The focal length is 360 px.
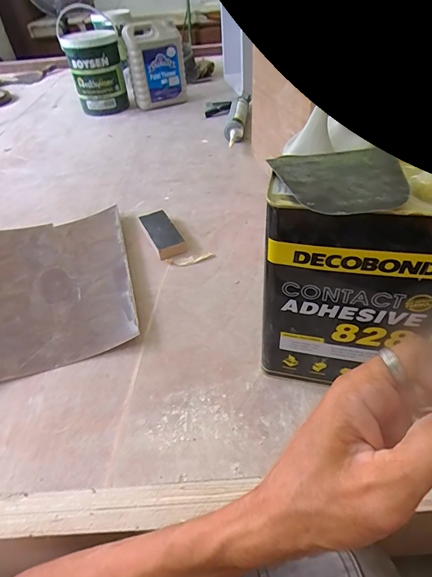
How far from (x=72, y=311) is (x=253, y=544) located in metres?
0.455

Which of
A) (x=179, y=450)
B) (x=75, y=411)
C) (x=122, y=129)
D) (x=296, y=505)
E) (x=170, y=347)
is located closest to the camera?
(x=296, y=505)

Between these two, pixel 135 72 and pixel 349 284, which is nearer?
pixel 349 284

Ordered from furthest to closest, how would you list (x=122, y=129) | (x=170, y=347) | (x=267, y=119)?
(x=122, y=129)
(x=267, y=119)
(x=170, y=347)

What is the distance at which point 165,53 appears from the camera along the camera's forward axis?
49.67 inches

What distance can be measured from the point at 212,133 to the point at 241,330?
776 mm

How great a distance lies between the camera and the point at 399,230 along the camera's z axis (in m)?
0.266

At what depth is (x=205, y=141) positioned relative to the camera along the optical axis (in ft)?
3.419

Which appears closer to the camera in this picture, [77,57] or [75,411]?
[75,411]

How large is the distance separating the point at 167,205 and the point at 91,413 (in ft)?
1.603

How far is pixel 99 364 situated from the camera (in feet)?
1.557

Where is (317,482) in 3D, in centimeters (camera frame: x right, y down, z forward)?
(4.8, 9.1, 16.7)

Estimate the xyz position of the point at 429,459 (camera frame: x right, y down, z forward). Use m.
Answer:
(0.087, 0.070, 0.146)

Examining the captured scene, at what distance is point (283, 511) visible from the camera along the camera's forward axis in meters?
0.172

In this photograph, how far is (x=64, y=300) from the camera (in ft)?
1.882

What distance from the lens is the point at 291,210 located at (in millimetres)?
279

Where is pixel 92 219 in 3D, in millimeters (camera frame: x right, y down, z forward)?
(-255, -142, 737)

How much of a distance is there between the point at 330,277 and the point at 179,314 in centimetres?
27.4

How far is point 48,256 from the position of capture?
2.167 ft

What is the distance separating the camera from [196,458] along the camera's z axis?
0.381 metres

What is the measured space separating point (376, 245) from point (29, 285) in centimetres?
55.0

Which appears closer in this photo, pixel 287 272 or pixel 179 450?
pixel 287 272

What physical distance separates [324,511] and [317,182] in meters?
0.233
